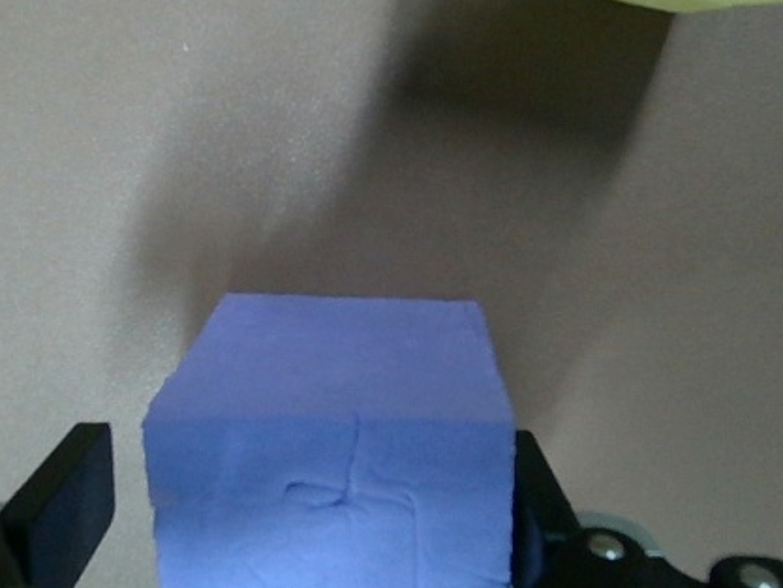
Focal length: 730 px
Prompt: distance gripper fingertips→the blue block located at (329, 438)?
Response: 1.9 in

